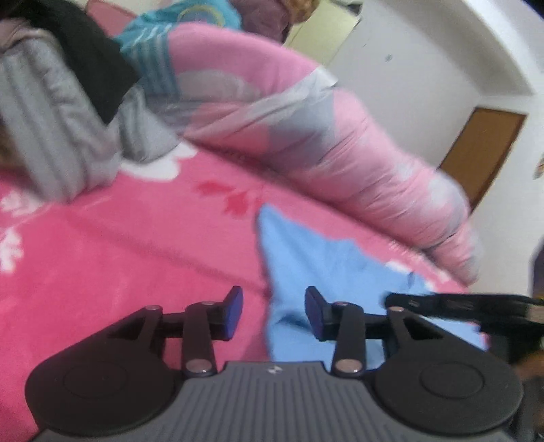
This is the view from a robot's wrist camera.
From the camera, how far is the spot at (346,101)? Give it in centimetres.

47.8 centimetres

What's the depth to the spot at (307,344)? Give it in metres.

0.185 metres

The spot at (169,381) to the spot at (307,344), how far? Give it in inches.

6.0 inches

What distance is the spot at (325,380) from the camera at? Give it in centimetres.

5.4 centimetres

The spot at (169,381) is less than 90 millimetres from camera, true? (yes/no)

Yes

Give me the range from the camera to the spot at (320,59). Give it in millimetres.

1652 millimetres

